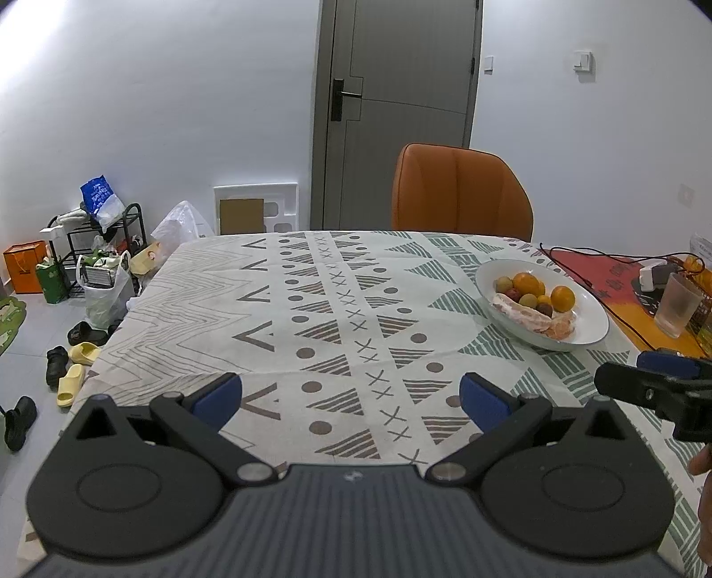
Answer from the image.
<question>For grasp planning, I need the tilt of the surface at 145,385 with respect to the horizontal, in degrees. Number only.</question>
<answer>0</answer>
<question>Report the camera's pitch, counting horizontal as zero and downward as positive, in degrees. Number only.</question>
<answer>31</answer>
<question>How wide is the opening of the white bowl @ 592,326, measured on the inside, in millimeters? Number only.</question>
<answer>187</answer>
